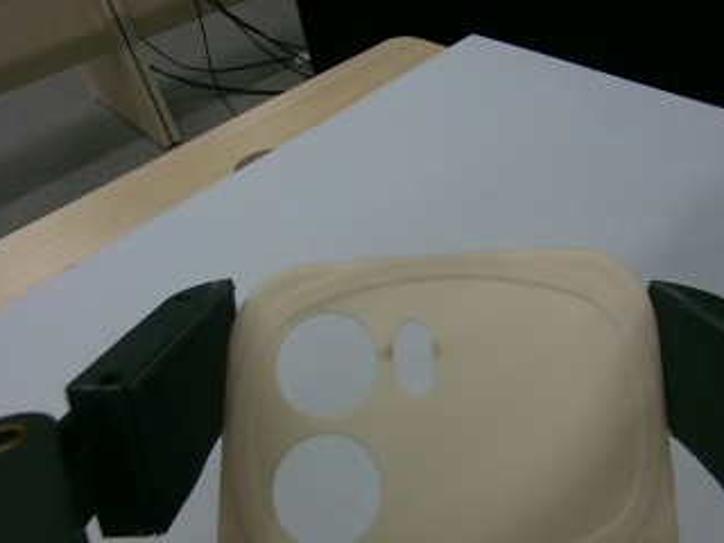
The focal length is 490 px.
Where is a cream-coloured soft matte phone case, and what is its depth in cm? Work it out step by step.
Pixel: (503, 446)
Edge pixels: (229, 395), (661, 395)
Apparent size = 661 - 229 = 432 px
Real size ≈ 7.5 cm
Distance from the camera = focal length × real size / apparent size = 490 × 7.5 / 432 = 8.5 cm
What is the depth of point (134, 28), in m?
1.34
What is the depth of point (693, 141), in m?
0.34
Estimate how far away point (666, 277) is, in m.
0.27
